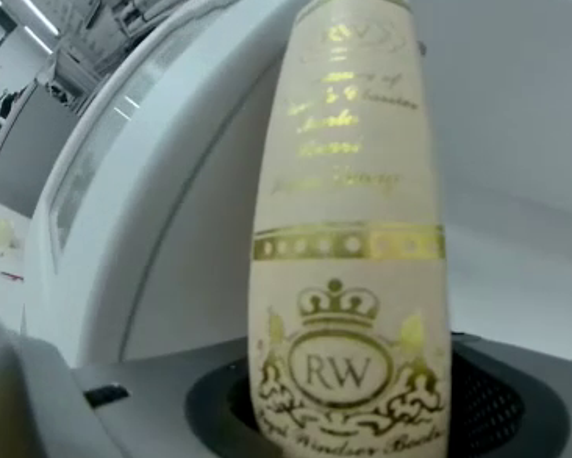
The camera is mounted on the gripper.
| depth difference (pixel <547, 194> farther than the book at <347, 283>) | 0.111 meters. |
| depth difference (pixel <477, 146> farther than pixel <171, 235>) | 0.091 meters. |
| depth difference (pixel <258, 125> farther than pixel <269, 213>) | 0.034 meters. |
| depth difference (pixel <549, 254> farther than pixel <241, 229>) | 0.052 meters. |
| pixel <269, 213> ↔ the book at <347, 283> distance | 0.031 meters. |
